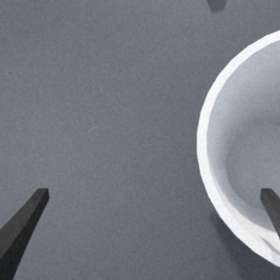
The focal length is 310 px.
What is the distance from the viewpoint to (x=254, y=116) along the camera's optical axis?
0.162 meters

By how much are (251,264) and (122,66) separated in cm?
14.7

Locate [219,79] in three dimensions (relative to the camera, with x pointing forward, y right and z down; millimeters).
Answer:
(101, 27, -20)

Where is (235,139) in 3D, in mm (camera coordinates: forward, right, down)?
(179, 57, -1)

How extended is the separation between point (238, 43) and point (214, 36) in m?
0.017

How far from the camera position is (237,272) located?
0.171 m

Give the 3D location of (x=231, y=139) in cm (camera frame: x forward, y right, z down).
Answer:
(16.9, 5.1, -0.1)

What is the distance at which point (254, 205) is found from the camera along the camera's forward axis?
0.172 m

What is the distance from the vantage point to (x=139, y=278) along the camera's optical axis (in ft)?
0.597

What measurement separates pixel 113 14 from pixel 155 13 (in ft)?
0.099

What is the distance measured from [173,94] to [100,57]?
5.8cm

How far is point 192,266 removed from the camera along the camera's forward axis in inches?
6.96

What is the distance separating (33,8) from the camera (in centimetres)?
23.0

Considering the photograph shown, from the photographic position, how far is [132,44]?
0.209 meters

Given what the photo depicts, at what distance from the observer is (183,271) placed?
177mm

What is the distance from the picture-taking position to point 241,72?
0.107m

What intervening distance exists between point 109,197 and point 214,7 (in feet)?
0.471
